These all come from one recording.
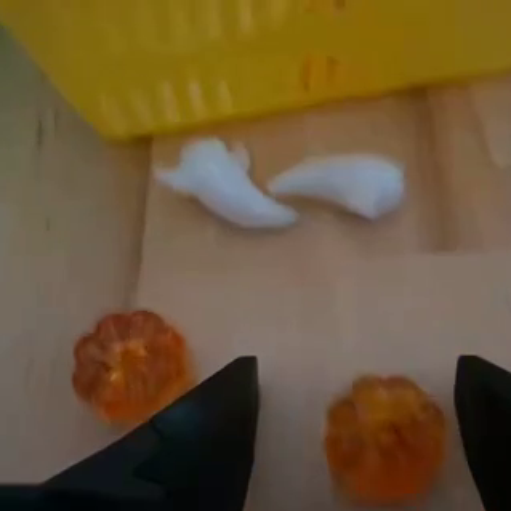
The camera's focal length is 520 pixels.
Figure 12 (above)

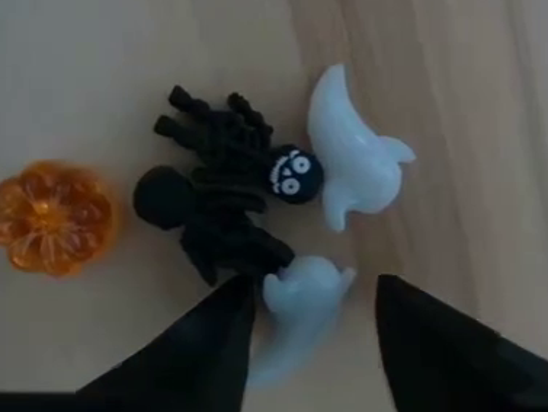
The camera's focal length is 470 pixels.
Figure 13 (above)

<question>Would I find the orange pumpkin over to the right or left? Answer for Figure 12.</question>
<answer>Right</answer>
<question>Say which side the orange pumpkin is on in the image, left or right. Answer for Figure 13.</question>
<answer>Left</answer>
